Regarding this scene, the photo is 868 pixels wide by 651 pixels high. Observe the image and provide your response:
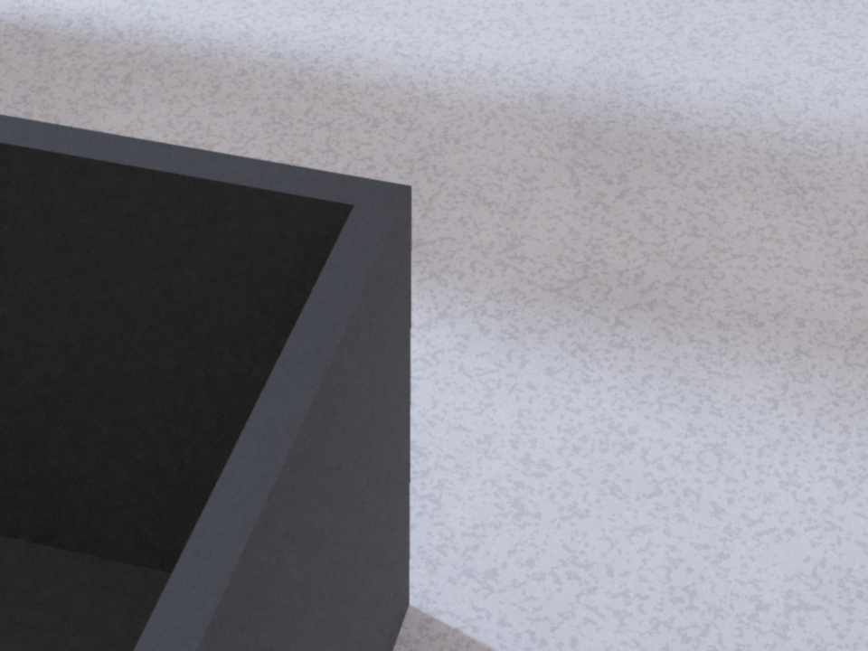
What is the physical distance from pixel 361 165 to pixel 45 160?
0.205 m

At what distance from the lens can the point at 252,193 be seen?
0.332 metres

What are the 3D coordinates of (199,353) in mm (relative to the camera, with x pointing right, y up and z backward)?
(-48, -6, -364)

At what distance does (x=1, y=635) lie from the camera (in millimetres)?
400

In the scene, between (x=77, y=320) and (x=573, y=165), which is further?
(x=573, y=165)

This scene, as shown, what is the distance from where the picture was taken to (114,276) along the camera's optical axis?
0.356 meters

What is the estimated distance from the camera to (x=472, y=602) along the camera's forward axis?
413 mm

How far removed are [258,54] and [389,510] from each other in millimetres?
253

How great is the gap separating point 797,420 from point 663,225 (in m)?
0.084

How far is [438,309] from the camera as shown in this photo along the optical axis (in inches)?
19.26

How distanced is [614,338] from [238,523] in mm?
227

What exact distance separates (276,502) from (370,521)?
0.245 ft

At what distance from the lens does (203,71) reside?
0.574 metres

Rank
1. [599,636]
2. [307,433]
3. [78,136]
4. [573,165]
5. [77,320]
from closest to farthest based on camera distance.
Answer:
[307,433], [78,136], [77,320], [599,636], [573,165]

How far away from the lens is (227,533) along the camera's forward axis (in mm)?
268

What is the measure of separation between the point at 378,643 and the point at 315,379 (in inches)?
4.26

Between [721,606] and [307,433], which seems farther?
[721,606]

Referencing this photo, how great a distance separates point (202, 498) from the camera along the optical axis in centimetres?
39.4

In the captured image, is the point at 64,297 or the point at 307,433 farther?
the point at 64,297

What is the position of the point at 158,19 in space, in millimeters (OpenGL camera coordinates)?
(-92, 102, -597)

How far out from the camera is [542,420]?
0.457 metres

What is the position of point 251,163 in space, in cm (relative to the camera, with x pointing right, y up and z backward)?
(-3.4, 3.0, -33.7)

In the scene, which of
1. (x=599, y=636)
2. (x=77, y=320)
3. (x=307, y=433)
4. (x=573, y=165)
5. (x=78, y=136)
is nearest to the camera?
(x=307, y=433)
